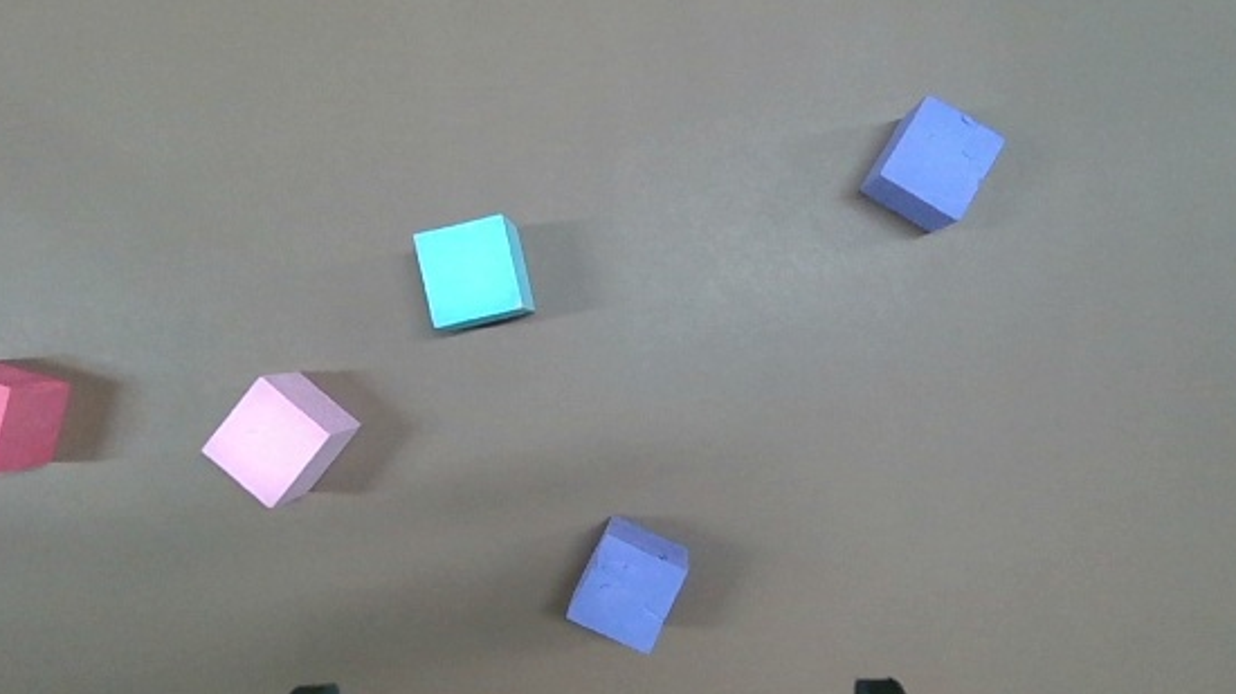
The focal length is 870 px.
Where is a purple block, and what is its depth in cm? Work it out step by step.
Location: (628, 582)
Endpoints: (588, 565), (673, 605)
Apparent size = sqrt((673 - 588)**2 + (605 - 565)**2) = 94 px
Real size ~ 6.1 cm
Depth = focal length * real size / apparent size = 870 * 6.1 / 94 = 56.5 cm
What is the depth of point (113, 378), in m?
0.61
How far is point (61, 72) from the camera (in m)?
0.61
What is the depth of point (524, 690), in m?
0.62
